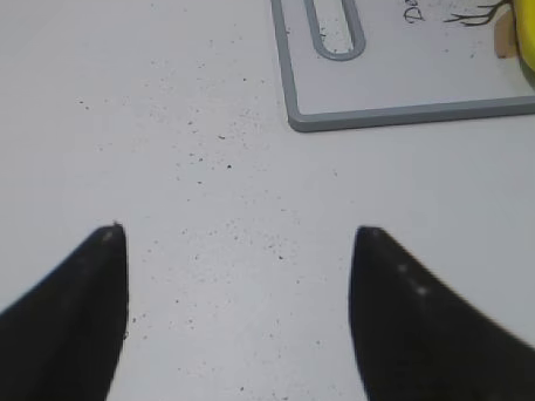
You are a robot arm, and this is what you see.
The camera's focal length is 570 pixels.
The board at column 319, row 103 lies at roughly 41.8 centimeters from the camera.
The side-to-side move that centers the gripper on the board at column 319, row 103 is 6.2 centimeters to the right.
